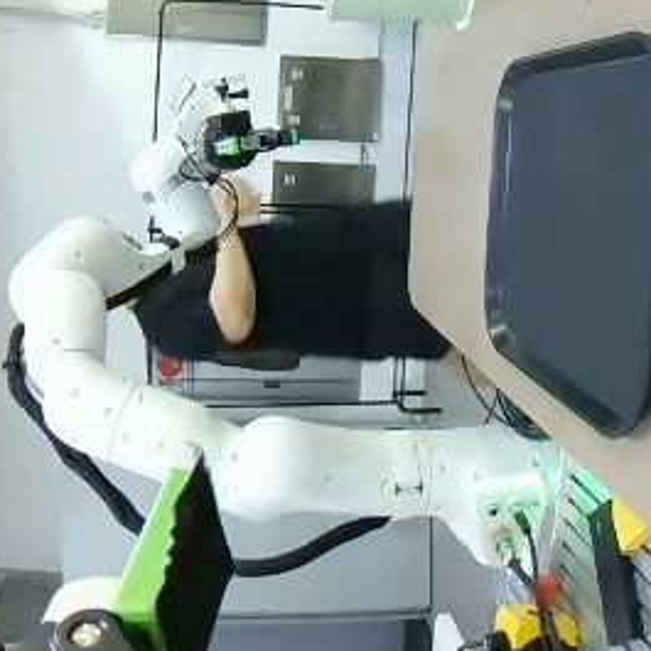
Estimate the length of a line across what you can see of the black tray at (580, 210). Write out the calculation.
Physical span ≈ 26.4 cm
Opposite edges: (569, 406), (593, 43)
Span in the image = √((593 - 569)² + (406 - 43)²) = 364 px
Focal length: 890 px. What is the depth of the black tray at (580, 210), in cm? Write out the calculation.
Depth = focal length × physical span / span in the image = 890 × 26.4 / 364 = 64.5 cm
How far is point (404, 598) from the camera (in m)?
4.695
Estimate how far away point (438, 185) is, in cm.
109.6
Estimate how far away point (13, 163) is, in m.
3.955
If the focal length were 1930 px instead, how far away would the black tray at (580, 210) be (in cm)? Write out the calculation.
Depth = focal length × physical span / span in the image = 1930 × 26.4 / 364 = 140.0 cm
